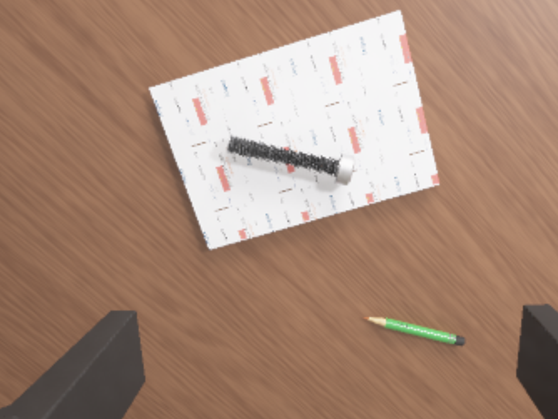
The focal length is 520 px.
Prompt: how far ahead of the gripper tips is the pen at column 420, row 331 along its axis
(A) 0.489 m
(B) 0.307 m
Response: B

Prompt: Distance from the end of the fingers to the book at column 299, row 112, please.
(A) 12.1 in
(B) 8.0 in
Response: A

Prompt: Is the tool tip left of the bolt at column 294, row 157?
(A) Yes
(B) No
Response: B

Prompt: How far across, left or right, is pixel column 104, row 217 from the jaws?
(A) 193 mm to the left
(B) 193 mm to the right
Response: A

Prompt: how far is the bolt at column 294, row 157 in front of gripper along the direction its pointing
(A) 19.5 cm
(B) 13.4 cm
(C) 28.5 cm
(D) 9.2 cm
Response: C

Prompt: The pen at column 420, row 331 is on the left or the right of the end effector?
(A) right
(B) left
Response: A

